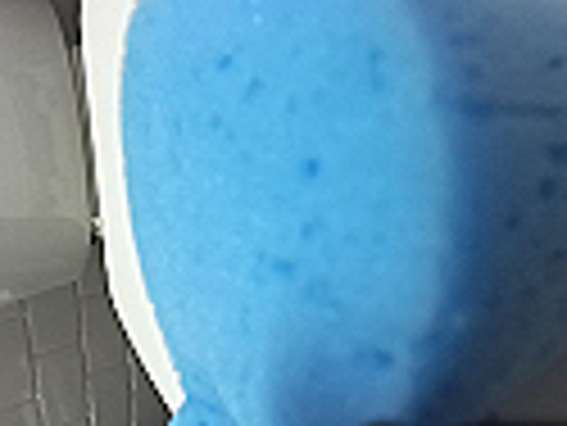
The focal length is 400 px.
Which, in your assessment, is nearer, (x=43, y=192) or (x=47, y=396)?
(x=43, y=192)

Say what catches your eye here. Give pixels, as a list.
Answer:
- sponge (342, 215)
- toilet (106, 169)

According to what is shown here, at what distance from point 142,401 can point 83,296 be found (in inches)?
11.88

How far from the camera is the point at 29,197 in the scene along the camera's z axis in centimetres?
40.2

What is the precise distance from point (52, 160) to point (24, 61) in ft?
0.327

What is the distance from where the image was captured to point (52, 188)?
0.413 metres

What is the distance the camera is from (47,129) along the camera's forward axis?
1.288 feet

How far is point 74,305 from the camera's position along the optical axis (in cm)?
66.4

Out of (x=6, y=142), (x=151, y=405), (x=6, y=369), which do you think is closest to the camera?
(x=6, y=142)

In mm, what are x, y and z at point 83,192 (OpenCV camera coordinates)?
(-226, -23, 435)

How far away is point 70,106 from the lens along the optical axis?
40.0 centimetres

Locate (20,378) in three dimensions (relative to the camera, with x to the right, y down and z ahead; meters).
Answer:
(-0.446, 0.281, 0.637)

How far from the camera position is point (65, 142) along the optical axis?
1.332ft

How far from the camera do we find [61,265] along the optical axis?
46.7cm

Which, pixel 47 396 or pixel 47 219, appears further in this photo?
pixel 47 396

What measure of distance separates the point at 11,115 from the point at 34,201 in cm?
9.1

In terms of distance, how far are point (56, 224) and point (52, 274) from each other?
77mm

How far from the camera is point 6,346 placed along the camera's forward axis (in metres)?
0.608
